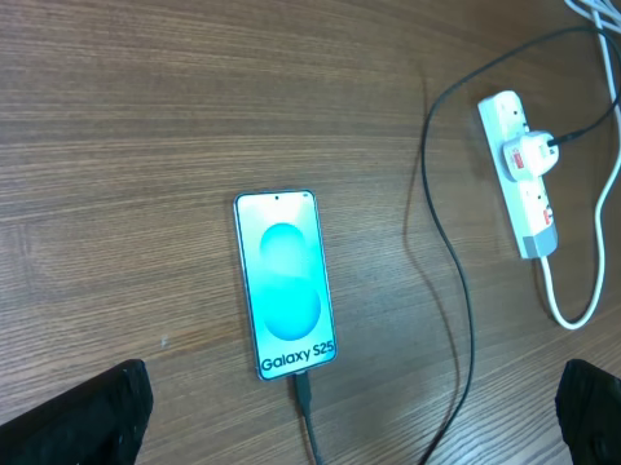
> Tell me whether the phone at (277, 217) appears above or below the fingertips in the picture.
above
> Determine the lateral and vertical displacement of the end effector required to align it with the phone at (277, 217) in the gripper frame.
2.5 inches left / 2.5 inches down
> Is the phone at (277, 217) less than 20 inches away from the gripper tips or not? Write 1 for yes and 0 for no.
1
